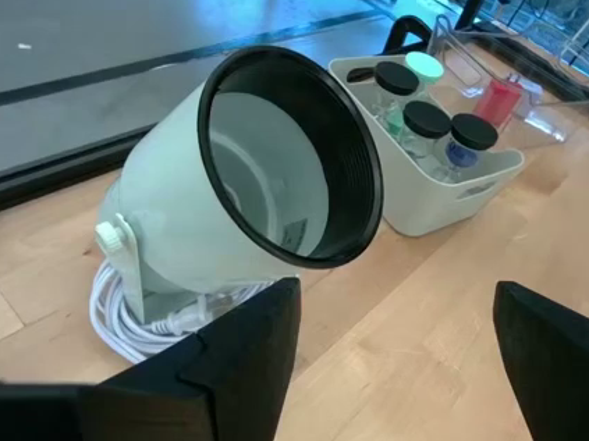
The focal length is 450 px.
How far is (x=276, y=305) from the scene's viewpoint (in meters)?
0.089

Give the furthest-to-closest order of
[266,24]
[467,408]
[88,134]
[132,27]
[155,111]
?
[266,24] > [132,27] > [155,111] > [88,134] > [467,408]

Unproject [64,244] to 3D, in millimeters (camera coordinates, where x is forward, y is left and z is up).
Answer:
(355, 167, -17)

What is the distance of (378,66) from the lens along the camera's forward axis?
432mm

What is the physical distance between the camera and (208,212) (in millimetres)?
194

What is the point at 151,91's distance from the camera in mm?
1839

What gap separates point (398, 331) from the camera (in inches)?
14.12

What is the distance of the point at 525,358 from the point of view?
0.276ft

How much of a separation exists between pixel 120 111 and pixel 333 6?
5.432ft

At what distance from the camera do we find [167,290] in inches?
10.98

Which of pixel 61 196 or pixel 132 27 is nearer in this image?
pixel 61 196

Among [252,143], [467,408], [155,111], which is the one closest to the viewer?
[252,143]

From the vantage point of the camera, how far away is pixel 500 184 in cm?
42.2

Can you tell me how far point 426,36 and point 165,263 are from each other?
2.028 ft

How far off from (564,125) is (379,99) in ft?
1.330

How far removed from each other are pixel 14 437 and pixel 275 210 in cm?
26.6

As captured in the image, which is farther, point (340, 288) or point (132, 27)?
point (132, 27)

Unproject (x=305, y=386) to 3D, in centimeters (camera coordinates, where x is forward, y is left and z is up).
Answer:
(31.7, -0.9, -11.6)

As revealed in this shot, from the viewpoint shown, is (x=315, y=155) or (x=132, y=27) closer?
(x=315, y=155)

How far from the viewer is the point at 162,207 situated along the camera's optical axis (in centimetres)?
21.6

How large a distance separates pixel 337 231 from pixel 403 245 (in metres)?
0.197

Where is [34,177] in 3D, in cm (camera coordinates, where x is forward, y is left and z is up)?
(36.8, 19.5, 3.3)

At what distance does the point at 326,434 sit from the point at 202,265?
0.155 metres
